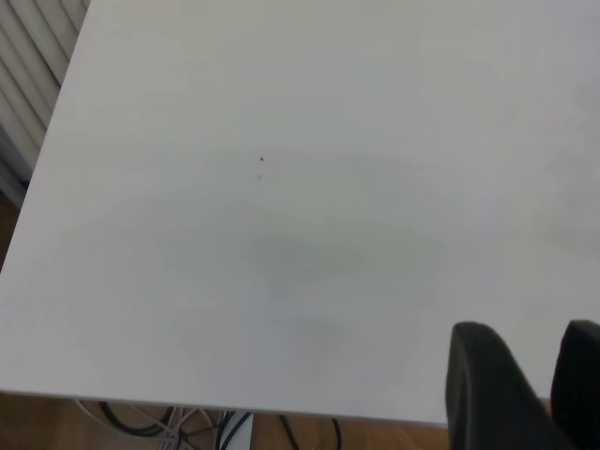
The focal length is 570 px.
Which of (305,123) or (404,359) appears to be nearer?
(404,359)

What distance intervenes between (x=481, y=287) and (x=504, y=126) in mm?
175

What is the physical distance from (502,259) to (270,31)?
351 mm

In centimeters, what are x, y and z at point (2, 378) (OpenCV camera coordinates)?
(-25.5, 12.3, 48.7)

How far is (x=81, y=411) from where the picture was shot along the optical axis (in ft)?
4.724

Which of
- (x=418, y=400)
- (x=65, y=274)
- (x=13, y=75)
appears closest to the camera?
(x=418, y=400)

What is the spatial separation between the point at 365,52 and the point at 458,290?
0.925 feet

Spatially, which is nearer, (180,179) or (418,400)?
(418,400)

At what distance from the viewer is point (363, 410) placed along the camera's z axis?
1.520 feet

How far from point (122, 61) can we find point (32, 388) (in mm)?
351

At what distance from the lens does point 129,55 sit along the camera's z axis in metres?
0.634

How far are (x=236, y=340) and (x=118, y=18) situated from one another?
0.405 metres

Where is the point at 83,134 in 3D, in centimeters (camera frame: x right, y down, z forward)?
(-22.7, -10.0, 59.2)

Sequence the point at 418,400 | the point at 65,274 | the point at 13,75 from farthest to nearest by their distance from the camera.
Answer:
the point at 13,75, the point at 65,274, the point at 418,400

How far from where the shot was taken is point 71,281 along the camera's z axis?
522mm

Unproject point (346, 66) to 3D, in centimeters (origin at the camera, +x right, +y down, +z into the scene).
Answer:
(4.3, -17.8, 61.6)

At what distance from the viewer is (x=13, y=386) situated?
19.02 inches

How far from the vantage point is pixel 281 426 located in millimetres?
1362

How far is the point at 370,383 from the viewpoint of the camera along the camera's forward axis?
0.472m

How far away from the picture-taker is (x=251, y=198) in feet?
1.809

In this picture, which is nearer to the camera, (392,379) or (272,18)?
(392,379)

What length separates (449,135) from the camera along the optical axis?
1.877ft

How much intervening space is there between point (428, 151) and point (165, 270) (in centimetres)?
27.7
